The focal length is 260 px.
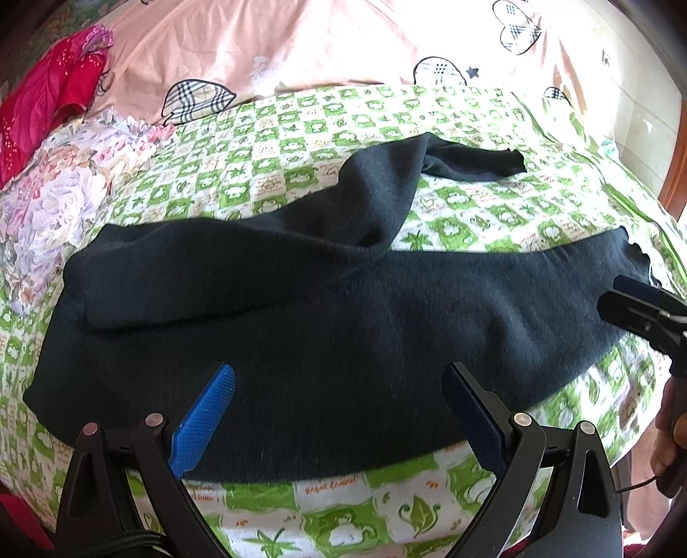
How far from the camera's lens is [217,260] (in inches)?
6.28

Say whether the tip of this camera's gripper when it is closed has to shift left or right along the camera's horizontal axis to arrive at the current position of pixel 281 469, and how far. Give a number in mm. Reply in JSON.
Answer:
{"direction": "left", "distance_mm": 30}

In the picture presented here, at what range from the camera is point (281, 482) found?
0.113 m

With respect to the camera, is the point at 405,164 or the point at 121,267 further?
the point at 405,164

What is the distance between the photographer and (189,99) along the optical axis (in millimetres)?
384

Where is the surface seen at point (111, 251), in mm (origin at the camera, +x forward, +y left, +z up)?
(157, 185, 31)

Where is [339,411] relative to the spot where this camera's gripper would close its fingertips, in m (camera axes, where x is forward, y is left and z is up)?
(0.003, -0.001, -0.032)

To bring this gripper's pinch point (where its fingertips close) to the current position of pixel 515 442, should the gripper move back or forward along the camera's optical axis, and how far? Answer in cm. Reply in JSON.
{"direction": "back", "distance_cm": 7.4}

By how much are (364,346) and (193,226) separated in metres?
0.146

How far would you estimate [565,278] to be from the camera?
0.588 ft

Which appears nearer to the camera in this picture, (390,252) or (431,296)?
(431,296)

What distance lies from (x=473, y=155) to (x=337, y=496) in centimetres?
39.8

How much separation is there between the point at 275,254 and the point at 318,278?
32 mm

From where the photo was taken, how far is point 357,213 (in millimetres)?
187

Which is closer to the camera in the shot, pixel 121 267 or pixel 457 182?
pixel 121 267

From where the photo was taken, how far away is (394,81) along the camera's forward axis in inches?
17.40

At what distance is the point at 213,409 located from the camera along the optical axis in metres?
0.088

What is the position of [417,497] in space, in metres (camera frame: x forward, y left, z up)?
(0.105, -0.043, -0.112)

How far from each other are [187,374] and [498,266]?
249 millimetres

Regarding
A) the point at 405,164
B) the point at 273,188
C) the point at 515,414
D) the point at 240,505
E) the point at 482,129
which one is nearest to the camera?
the point at 515,414

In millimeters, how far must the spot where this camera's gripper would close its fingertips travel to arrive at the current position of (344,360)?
23

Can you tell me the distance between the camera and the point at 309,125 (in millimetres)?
374

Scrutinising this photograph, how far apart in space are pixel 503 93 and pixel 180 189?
0.748m

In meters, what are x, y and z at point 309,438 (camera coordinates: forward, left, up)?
(0.125, 0.015, -0.080)

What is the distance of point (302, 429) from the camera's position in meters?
0.129

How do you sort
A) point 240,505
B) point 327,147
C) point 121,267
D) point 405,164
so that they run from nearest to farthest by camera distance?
point 240,505, point 121,267, point 405,164, point 327,147

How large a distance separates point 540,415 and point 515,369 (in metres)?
0.041
